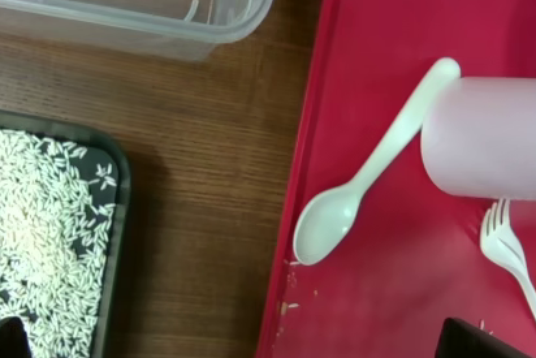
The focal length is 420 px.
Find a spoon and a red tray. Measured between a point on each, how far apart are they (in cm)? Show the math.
Spoon: at (329, 214), depth ≈ 26.0 cm
Red tray: at (415, 7), depth ≈ 26.5 cm
Difference in the image plane ≈ 14.2 cm
Depth difference = 26.5 − 26.0 = 0.5 cm
Distance = √(difference in the image plane² + depth difference²) = √(14.2² + 0.5²) = 14.2 cm
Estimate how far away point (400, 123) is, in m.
0.264
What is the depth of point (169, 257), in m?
0.255
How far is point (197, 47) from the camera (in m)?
0.235
